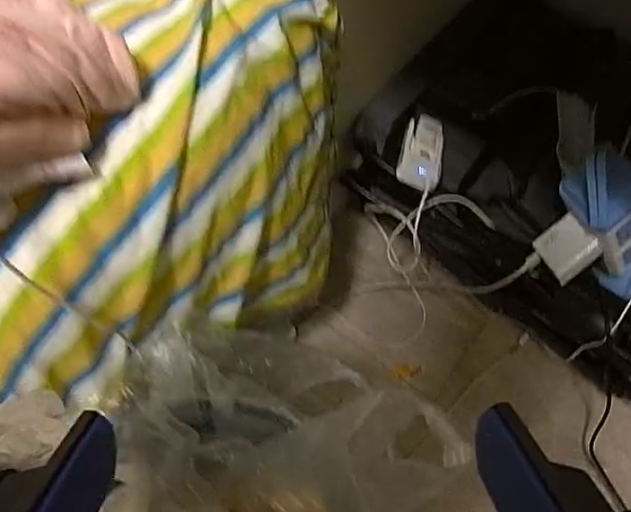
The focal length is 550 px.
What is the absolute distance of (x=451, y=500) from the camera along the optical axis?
0.641 m

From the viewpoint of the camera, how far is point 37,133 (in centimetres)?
27.5

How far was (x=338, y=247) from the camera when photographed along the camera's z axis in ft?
2.587

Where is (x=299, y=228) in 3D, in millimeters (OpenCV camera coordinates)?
(-14, -25, 493)

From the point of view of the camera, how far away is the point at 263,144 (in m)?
0.412

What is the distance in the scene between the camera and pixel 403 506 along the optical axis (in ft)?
1.021

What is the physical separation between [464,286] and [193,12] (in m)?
0.519

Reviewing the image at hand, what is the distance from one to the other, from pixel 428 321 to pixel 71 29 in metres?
0.590

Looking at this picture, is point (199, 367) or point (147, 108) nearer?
point (147, 108)

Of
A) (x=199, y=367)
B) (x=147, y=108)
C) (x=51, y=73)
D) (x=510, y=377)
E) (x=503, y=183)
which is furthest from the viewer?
(x=510, y=377)

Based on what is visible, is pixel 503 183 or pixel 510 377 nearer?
pixel 503 183

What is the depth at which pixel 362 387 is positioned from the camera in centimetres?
48.1

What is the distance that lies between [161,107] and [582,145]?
525 mm

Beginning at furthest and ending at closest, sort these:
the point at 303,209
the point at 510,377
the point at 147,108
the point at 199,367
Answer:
the point at 510,377 → the point at 303,209 → the point at 199,367 → the point at 147,108

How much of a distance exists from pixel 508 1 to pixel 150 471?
86.6 centimetres

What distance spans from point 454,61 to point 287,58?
0.421m

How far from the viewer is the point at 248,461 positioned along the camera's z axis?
36.9cm

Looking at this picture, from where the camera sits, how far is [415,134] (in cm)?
66.8

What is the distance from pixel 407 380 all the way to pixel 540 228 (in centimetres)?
26.9

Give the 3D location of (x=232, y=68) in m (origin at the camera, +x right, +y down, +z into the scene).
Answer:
(-0.059, -0.136, 0.379)

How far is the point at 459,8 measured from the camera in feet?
2.576

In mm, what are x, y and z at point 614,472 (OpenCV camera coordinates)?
(422, 297, 644)

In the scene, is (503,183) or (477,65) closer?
(503,183)
